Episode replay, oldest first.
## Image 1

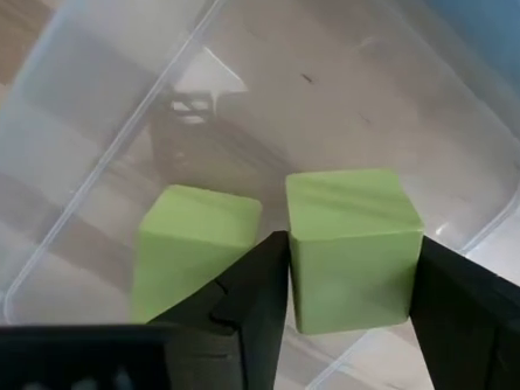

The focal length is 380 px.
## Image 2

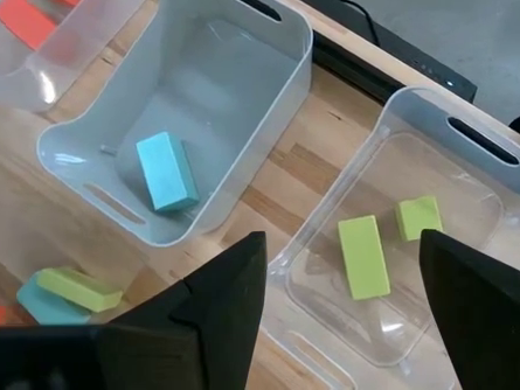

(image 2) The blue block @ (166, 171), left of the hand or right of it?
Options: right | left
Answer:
left
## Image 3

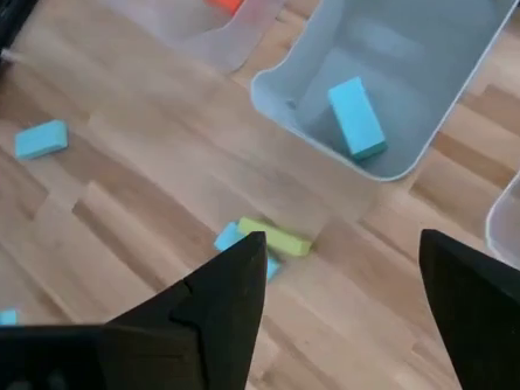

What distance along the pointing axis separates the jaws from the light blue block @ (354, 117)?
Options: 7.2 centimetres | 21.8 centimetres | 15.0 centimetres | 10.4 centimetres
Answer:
21.8 centimetres
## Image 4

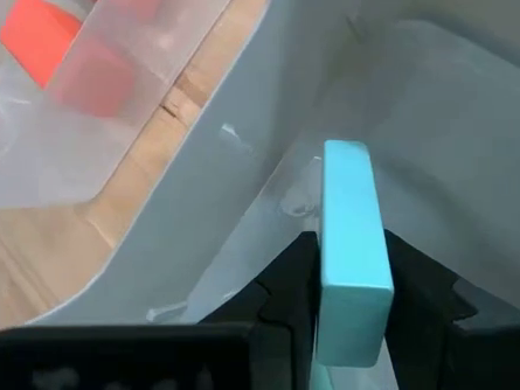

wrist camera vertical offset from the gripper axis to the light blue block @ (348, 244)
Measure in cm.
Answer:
Up by 1.2 centimetres
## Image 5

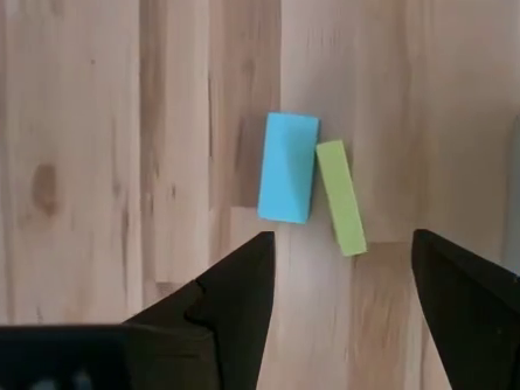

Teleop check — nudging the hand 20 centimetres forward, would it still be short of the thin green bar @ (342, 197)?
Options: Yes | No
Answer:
No
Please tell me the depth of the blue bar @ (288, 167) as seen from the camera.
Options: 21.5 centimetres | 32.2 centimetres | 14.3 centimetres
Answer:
21.5 centimetres
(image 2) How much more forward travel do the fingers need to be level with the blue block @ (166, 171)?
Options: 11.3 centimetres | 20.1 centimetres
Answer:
20.1 centimetres
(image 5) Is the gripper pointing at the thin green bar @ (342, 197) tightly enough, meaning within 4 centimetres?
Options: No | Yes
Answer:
Yes
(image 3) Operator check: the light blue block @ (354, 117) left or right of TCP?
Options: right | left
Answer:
right
